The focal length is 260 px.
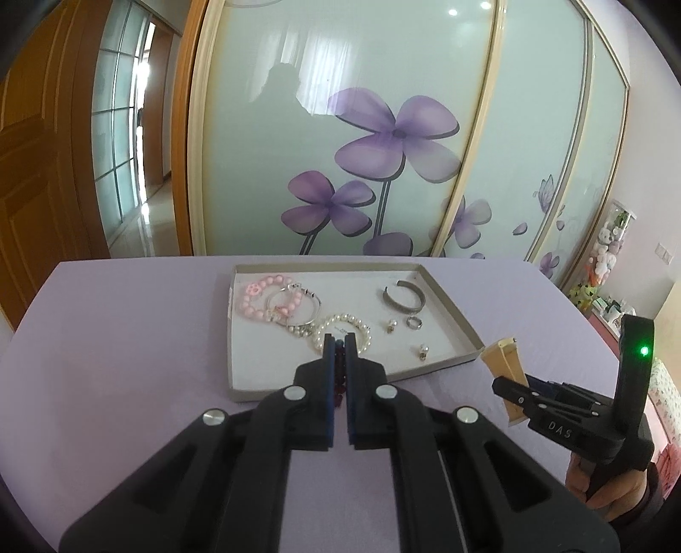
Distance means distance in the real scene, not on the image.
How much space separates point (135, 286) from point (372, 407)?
379 millimetres

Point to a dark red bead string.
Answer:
(338, 374)

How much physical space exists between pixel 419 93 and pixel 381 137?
0.18m

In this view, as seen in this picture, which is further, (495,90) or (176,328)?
(495,90)

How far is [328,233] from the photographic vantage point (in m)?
0.80

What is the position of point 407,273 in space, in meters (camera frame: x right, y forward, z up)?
(0.115, 0.428, 0.007)

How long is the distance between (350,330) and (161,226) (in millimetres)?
2314

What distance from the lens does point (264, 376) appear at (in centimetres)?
24.1

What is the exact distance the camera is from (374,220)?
820 mm

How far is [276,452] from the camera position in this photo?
0.166 feet

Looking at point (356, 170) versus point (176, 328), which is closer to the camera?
point (176, 328)

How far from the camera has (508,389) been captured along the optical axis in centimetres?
18.2

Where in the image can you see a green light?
[644,352]

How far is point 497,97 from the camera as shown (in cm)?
63.3

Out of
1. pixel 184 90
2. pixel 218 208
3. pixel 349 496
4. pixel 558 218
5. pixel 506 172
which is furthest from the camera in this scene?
pixel 558 218

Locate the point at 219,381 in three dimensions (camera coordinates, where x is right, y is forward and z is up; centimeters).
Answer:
(-11.9, 22.5, -10.3)

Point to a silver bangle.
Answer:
(299, 307)

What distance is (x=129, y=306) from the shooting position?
26.3cm

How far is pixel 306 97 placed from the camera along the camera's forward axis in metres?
0.54

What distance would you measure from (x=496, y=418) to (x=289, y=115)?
72.5cm
